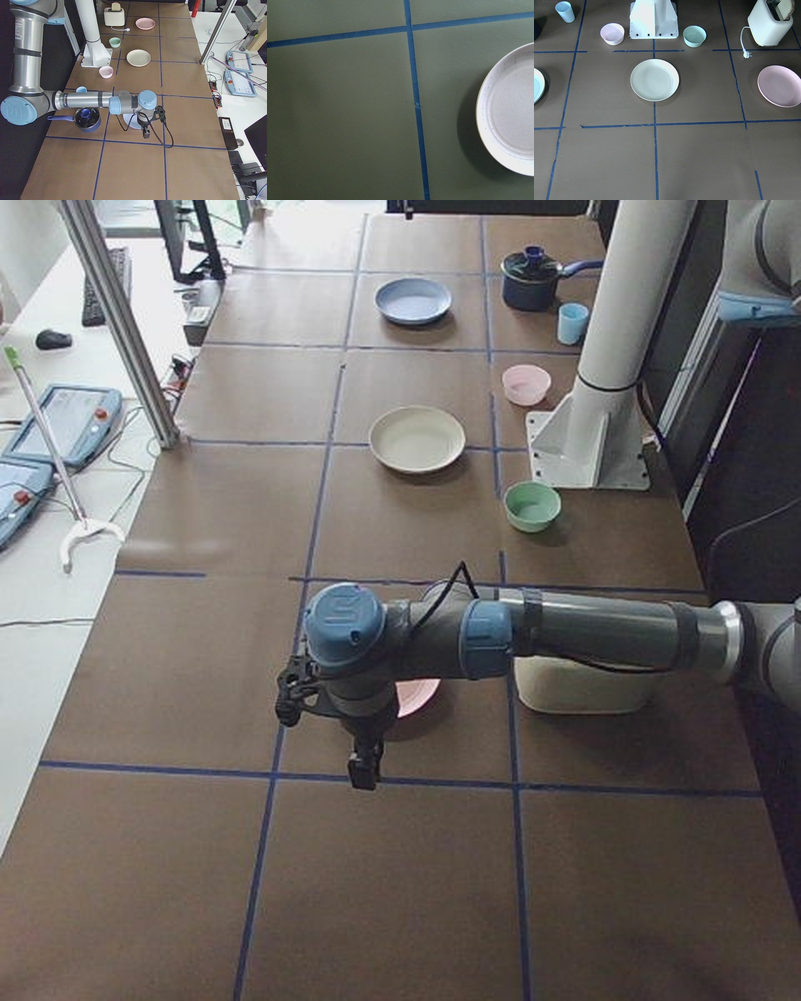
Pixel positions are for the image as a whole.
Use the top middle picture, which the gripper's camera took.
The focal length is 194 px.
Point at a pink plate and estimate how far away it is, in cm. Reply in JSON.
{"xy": [513, 120], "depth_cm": 35.0}
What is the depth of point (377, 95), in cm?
35.0
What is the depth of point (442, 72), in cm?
34.6
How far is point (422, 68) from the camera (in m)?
0.345
